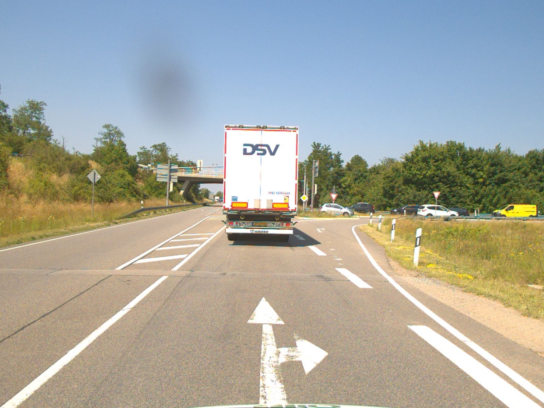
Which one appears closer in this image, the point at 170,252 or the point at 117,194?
the point at 170,252

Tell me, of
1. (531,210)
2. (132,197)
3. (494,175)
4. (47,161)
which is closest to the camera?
(47,161)

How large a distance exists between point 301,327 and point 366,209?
65.8m

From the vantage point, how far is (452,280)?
438 inches

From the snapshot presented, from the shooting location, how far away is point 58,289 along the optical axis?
29.9 feet

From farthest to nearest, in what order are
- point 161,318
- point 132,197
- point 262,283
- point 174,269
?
point 132,197 > point 174,269 > point 262,283 > point 161,318

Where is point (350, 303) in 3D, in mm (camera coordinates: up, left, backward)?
(-1453, -1205, -8462)

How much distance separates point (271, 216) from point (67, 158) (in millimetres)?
44093

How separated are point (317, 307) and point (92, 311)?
125 inches

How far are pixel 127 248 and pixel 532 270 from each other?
11.4 m

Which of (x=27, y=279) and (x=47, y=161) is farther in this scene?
(x=47, y=161)

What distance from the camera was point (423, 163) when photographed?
7637 cm

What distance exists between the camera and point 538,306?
8357mm

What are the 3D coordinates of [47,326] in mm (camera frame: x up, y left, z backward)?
(-1400, 2683, -6558)

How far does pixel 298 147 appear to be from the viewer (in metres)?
18.7

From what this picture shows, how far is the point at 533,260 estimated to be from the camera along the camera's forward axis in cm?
1287

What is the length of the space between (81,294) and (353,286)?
15.7 feet

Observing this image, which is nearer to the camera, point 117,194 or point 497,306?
point 497,306

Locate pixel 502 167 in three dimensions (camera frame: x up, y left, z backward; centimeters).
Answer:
(490, -3268, -7829)

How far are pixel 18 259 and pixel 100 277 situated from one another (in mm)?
4274

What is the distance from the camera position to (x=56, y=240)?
1973 centimetres

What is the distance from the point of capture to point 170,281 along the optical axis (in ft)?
33.4

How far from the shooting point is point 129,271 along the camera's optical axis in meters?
11.5
